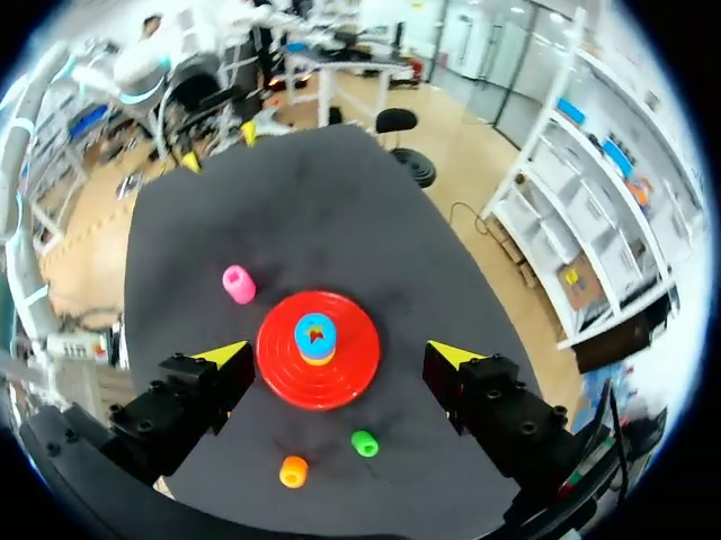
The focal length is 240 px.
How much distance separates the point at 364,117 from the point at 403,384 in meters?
2.343

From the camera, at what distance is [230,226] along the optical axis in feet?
1.354

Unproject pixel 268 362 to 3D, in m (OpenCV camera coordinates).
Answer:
(-0.104, 0.132, 0.284)

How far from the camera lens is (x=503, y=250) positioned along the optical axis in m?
1.361

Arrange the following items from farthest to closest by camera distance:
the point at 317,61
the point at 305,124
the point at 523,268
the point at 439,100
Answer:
the point at 439,100, the point at 305,124, the point at 523,268, the point at 317,61

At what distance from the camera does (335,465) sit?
237 mm

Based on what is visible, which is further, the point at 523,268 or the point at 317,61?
the point at 523,268

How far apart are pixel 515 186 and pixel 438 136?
1.102 m

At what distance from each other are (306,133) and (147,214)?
472 millimetres

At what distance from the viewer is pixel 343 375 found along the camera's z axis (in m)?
0.285

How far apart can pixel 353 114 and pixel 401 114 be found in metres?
1.259

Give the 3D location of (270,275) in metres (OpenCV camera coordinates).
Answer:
(-0.123, 0.019, 0.371)

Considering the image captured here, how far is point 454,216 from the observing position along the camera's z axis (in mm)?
1471

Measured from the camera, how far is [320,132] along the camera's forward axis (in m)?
0.587

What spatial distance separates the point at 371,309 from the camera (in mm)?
356

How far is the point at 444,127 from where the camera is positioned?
2.106 metres

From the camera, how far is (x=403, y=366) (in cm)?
31.6

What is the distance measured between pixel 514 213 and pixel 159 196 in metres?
1.792

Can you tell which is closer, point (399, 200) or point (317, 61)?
point (399, 200)

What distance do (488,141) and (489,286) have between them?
103.23 inches

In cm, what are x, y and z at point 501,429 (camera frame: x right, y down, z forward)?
(4.0, 4.3, 4.0)

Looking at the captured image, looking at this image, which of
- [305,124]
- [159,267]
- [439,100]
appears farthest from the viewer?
[439,100]

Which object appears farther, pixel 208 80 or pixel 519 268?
pixel 519 268
